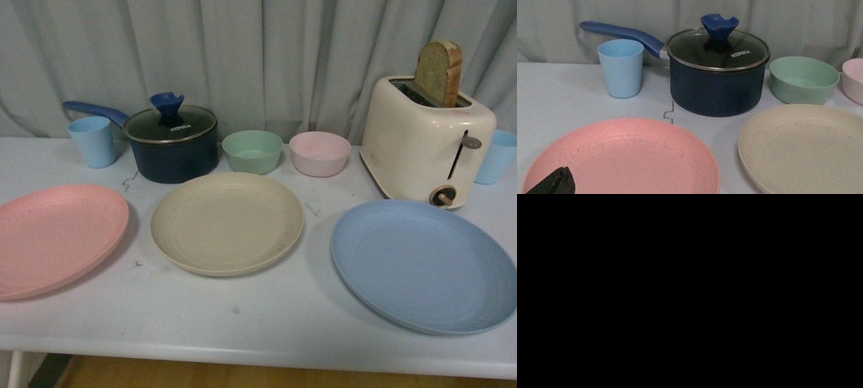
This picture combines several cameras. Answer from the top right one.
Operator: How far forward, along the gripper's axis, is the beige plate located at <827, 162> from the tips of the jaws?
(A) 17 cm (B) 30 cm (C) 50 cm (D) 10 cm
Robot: (B) 30 cm
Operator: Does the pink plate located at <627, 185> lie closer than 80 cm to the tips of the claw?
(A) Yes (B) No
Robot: (A) Yes
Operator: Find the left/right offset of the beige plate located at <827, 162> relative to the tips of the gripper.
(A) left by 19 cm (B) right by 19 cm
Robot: (B) right by 19 cm
